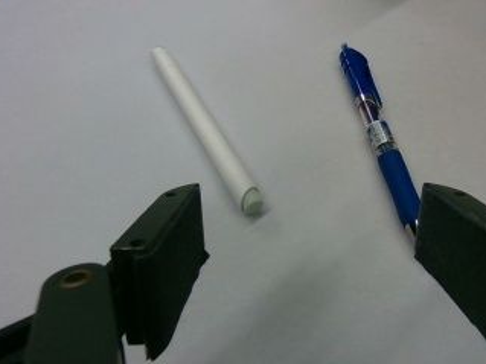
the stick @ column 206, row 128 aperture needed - 1.4 cm
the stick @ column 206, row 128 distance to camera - 19.0 cm
